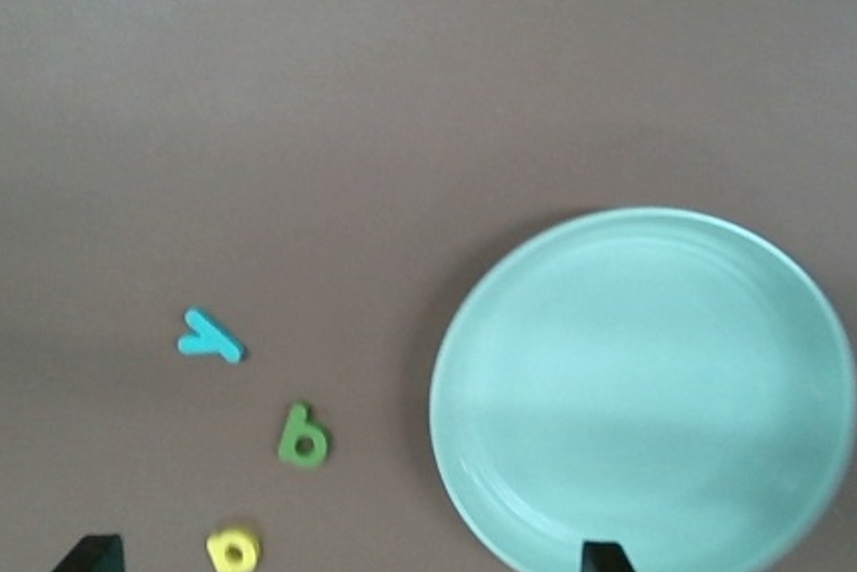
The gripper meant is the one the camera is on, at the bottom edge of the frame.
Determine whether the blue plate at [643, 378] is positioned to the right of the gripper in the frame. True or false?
True.
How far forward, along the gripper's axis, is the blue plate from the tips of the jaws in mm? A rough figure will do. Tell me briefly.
Close to 220 millimetres.
